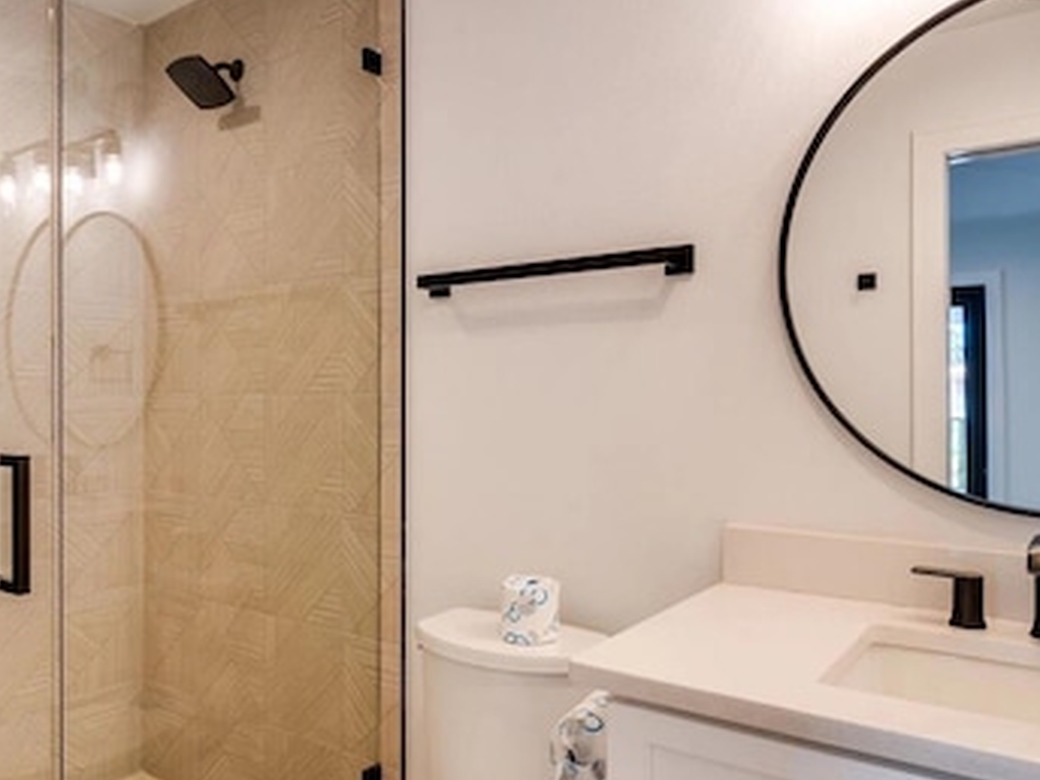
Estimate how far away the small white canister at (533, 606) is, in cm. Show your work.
Opposite edges: (529, 574), (529, 647)
Actual size ≈ 13.5 cm
Size in the image = 647 - 574 = 73 px
Focal length ≈ 830 px
Depth = focal length * actual size / size in the image = 830 * 13.5 / 73 = 153.5 cm
